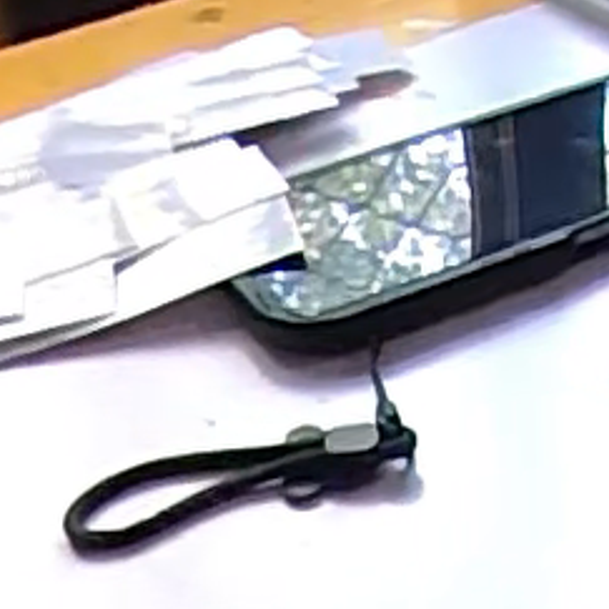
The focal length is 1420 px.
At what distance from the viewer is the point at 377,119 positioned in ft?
1.628

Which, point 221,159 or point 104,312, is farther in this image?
point 221,159

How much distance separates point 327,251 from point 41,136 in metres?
0.108

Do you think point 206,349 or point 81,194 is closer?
point 206,349

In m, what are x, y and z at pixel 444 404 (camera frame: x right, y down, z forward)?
(0.039, 0.028, 0.395)

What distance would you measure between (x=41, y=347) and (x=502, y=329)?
12.9 centimetres

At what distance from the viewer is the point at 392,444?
0.337 metres

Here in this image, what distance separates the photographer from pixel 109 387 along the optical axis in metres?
0.392

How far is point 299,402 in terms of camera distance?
0.383m

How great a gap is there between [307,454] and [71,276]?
0.110m

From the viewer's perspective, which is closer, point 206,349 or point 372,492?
point 372,492

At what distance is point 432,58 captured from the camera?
1.744ft

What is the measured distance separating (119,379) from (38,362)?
0.024 metres

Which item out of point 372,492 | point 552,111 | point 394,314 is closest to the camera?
point 372,492

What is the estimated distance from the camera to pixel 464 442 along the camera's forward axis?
1.342 ft

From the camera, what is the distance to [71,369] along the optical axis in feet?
1.310

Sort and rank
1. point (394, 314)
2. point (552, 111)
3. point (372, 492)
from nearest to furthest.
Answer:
point (372, 492)
point (394, 314)
point (552, 111)

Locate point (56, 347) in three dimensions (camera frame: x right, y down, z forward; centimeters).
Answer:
(-6.9, 1.2, 40.3)

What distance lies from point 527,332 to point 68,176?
16.3cm

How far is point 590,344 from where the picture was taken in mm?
408

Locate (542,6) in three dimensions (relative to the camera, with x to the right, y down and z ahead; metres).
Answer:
(0.092, -0.115, 0.550)

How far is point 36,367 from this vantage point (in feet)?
1.312

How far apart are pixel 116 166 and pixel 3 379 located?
0.288 ft
